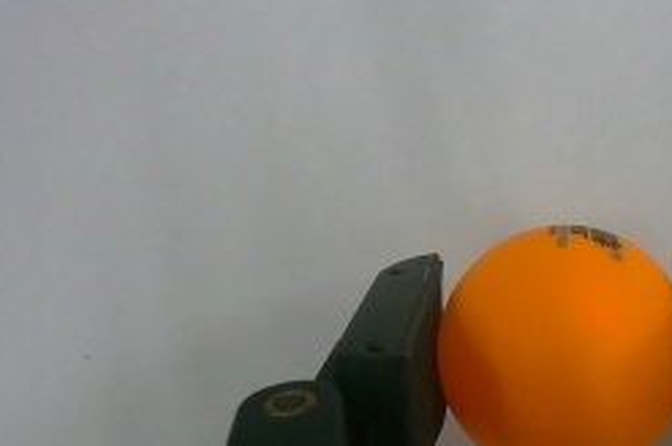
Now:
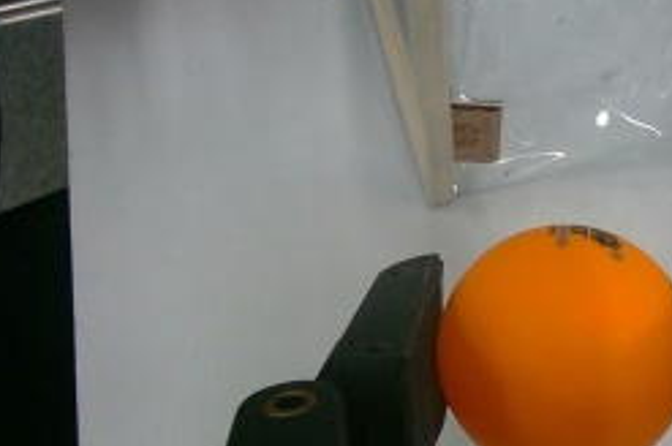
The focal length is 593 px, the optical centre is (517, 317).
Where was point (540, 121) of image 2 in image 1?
out of view
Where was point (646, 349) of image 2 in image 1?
moved
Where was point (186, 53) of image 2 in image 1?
out of view
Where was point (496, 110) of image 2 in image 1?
out of view
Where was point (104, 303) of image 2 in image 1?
out of view
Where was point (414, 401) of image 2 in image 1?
on the gripper
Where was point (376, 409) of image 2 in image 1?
on the gripper
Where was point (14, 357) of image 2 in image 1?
out of view
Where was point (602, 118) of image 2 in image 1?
out of view
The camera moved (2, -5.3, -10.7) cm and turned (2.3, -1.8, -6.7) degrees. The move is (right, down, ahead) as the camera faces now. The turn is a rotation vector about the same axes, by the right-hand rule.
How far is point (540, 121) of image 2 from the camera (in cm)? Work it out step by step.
In image 1: out of view, so can't triangulate
Estimated depth ≈ 25.4 cm
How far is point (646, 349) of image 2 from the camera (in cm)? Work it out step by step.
In image 1: it moved, so can't triangulate
Estimated depth ≈ 9.1 cm
